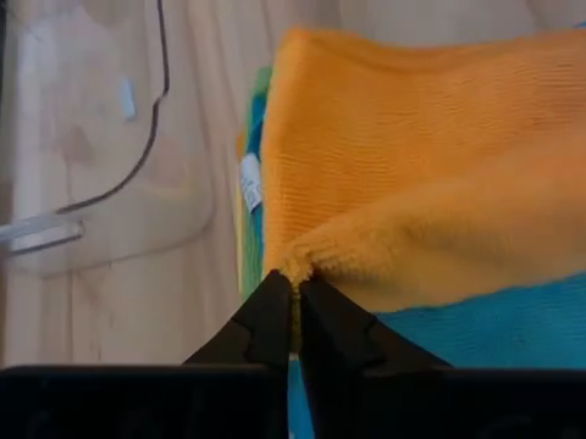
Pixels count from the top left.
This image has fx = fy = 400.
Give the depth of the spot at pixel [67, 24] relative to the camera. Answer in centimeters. About 31.0 cm
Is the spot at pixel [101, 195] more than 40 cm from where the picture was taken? No
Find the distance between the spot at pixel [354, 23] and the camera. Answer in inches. About 10.8 in
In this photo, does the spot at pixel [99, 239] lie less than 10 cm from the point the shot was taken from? No
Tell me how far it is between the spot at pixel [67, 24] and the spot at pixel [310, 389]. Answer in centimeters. About 35.2 cm
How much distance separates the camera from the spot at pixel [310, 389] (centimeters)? About 9.0 cm
